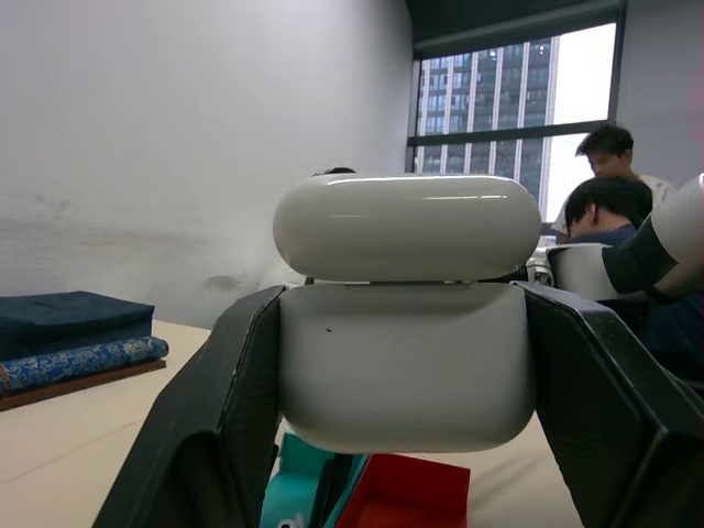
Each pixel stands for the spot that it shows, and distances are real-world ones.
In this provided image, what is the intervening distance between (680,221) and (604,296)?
0.227 feet

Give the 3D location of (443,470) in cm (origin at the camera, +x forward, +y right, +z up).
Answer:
(30.2, 6.7, -14.2)

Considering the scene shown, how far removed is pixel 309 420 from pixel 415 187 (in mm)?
49

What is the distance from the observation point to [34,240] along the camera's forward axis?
0.796 metres

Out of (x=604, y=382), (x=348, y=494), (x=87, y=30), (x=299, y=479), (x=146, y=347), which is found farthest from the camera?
(x=87, y=30)

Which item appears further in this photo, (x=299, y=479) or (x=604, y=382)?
(x=299, y=479)

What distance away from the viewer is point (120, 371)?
1.943 ft

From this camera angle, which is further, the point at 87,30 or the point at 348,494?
the point at 87,30

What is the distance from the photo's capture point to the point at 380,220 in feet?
0.265

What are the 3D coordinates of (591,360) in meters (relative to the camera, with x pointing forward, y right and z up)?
(0.067, 0.038, -0.014)

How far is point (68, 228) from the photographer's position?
84.8 centimetres

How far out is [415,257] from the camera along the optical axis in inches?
3.25

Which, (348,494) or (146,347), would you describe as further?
(146,347)

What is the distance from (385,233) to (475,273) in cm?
2.0

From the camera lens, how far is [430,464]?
305mm

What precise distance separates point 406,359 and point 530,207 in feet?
0.123

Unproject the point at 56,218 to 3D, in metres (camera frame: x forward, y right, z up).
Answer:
(0.828, -0.562, 0.097)

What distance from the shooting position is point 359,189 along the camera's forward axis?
0.082 meters

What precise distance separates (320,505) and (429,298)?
21.9cm

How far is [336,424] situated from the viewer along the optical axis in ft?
0.271

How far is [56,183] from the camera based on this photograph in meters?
0.827

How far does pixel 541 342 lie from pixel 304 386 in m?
0.047

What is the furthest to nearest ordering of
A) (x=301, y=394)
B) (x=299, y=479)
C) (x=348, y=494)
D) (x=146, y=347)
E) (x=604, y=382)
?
1. (x=146, y=347)
2. (x=299, y=479)
3. (x=348, y=494)
4. (x=301, y=394)
5. (x=604, y=382)
